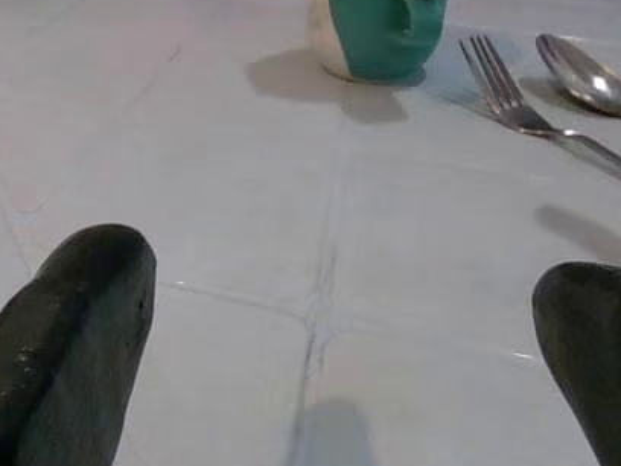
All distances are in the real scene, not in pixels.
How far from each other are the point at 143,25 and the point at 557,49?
0.258 meters

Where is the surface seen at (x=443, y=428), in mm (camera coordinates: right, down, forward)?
(33, 49, 155)

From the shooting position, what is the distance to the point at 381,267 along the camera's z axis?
0.207 meters

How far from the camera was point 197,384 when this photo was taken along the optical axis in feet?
0.539

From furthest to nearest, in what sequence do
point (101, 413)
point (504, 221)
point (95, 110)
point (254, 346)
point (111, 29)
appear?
point (111, 29) > point (95, 110) > point (504, 221) > point (254, 346) > point (101, 413)

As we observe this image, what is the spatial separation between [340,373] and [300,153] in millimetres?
126

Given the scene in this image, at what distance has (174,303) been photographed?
190 mm

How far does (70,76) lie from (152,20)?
104mm

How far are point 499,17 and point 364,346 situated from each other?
1.113 feet

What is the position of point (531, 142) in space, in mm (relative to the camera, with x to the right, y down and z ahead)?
(102, -41, 284)

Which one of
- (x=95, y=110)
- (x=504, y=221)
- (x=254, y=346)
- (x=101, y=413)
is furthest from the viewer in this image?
(x=95, y=110)

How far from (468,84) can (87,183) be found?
0.207 meters

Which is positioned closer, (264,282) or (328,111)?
(264,282)

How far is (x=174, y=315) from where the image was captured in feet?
0.609

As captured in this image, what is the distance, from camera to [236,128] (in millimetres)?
289

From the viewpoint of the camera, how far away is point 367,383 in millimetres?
166

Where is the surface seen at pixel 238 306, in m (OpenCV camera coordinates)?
(-0.022, 0.023, 0.189)

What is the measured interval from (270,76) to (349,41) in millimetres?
51

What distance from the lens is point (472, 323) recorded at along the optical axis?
0.187 m

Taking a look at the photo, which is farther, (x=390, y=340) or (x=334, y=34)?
(x=334, y=34)

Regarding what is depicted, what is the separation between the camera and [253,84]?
0.332 metres

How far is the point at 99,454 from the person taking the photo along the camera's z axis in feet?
0.259

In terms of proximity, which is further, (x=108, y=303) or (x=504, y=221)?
(x=504, y=221)
